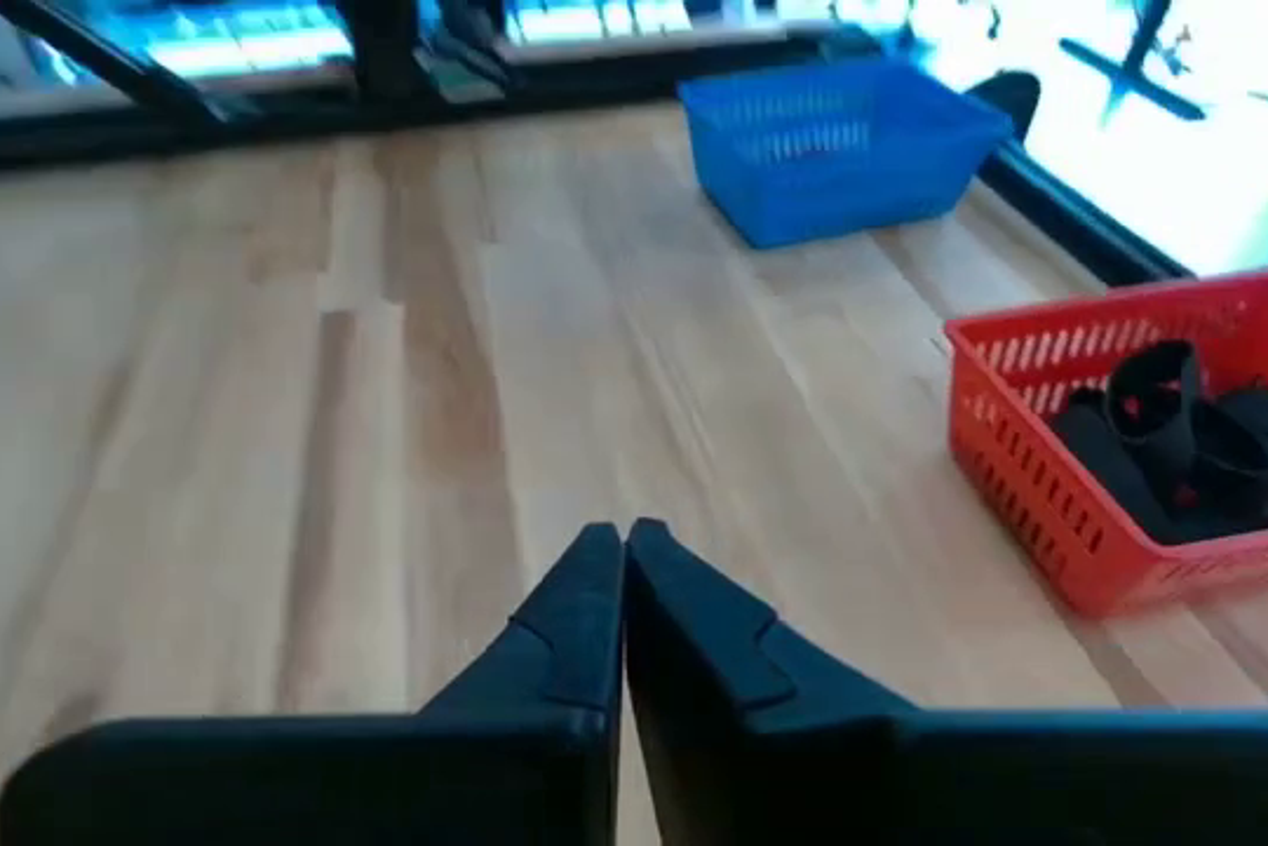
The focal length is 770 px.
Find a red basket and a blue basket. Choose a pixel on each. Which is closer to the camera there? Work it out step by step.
Red basket: pixel (1041, 351), depth ≈ 29.7 cm
Blue basket: pixel (832, 121), depth ≈ 49.0 cm
Comparison: 29.7 < 49.0
Closer to the camera: red basket
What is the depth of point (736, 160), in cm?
40.5
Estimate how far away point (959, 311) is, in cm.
38.0
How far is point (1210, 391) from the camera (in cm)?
32.1
